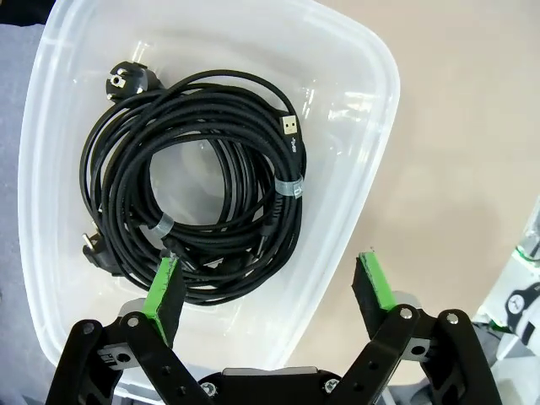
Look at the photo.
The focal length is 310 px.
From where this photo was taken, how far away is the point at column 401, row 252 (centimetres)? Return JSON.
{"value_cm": 33.3}
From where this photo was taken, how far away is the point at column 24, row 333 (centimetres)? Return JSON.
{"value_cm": 134.2}
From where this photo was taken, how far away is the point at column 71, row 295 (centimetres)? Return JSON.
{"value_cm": 24.3}
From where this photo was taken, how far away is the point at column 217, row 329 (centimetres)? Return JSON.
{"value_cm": 33.6}
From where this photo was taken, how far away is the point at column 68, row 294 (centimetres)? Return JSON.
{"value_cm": 23.8}
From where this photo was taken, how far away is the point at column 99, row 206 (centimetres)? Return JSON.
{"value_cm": 22.5}
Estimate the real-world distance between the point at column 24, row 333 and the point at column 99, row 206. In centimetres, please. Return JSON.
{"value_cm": 194.8}
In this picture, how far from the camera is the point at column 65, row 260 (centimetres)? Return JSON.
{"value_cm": 22.7}
